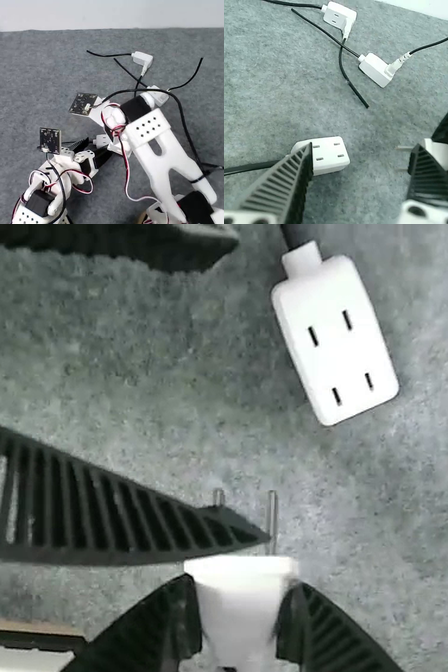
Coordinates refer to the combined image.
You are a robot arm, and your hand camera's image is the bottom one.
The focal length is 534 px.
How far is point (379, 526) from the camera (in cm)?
22.5
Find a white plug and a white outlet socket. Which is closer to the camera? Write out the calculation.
White plug: pixel (236, 606), depth ≈ 11.4 cm
White outlet socket: pixel (338, 338), depth ≈ 17.5 cm
Comparison: 11.4 < 17.5
Answer: white plug
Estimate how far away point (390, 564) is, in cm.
23.2
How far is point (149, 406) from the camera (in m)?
0.202
